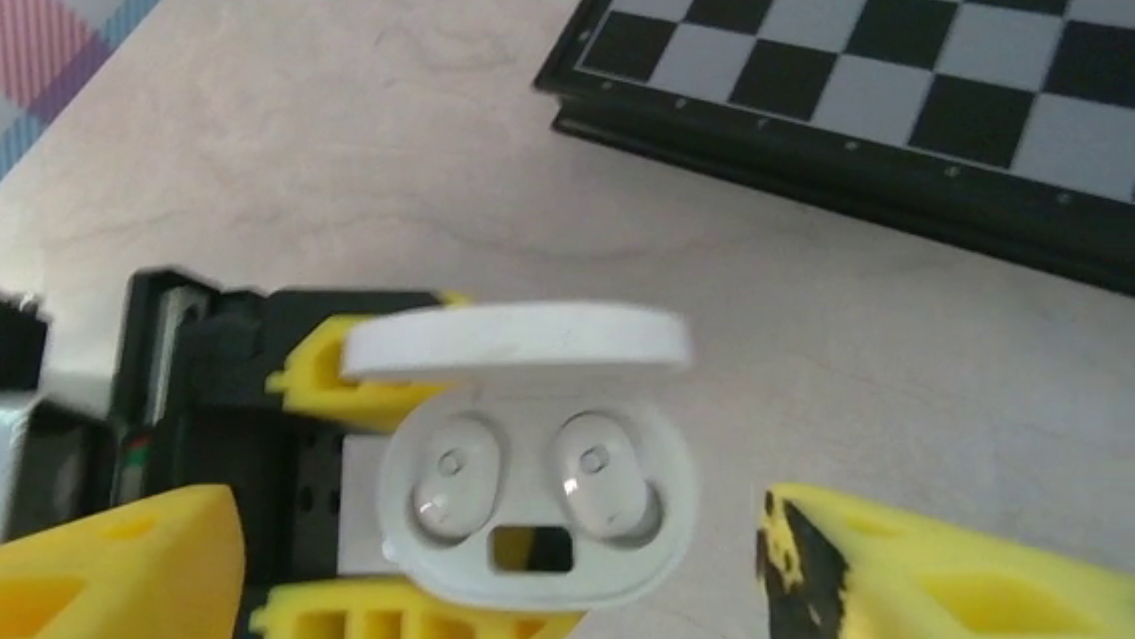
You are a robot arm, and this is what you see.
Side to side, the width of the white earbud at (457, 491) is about 1.5 centimeters.
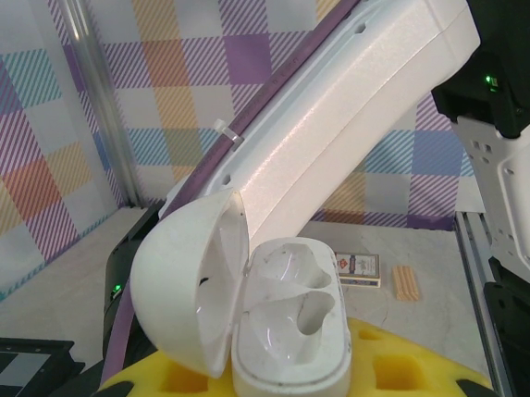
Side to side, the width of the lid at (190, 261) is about 2.0 centimeters.
